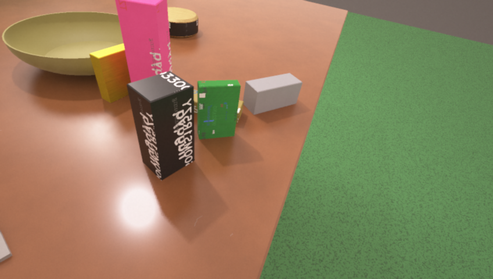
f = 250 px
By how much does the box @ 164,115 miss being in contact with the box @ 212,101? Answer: 2.4 cm.
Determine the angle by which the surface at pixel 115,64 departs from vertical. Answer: 0 deg.
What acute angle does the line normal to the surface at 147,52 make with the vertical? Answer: 90 deg.
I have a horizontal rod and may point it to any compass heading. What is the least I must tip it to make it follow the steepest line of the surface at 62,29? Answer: 48 deg.
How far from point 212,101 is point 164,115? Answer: 6.9 cm.
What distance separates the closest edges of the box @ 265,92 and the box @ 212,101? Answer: 4.4 cm.
